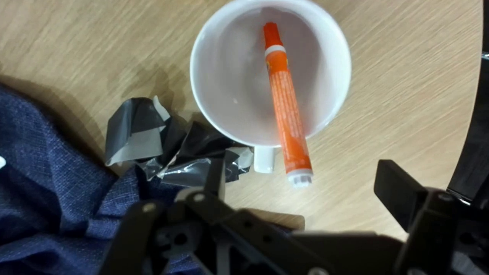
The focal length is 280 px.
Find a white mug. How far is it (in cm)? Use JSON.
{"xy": [242, 84], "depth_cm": 20.5}
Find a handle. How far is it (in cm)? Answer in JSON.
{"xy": [264, 160], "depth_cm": 19.2}
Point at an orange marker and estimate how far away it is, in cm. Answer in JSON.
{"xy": [286, 103], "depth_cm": 16.4}
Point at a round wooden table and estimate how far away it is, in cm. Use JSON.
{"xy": [401, 96], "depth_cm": 25.7}
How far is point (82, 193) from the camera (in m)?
0.287
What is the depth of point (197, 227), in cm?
11.1
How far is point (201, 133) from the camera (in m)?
0.268
